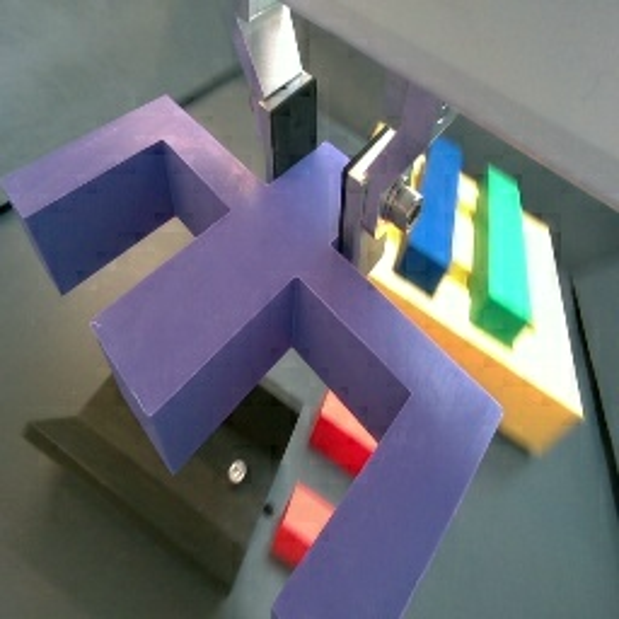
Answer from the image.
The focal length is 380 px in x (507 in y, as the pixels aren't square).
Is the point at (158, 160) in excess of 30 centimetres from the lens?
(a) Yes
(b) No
(b) No

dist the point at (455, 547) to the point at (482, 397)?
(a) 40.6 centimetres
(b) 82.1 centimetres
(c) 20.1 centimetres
(c) 20.1 centimetres

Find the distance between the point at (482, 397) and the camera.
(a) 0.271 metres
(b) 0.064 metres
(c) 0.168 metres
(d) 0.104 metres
(d) 0.104 metres

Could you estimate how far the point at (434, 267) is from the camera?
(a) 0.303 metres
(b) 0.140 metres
(a) 0.303 metres

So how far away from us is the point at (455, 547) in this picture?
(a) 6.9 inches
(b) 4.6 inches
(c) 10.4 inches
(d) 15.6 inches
(c) 10.4 inches

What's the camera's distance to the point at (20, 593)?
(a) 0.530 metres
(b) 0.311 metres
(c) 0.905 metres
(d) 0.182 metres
(d) 0.182 metres

